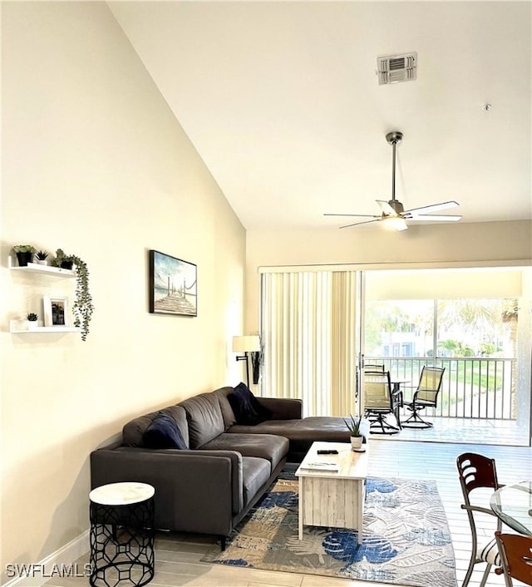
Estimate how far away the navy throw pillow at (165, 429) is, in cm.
349.8
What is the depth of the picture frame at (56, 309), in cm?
300.4
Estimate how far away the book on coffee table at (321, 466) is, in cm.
358.6
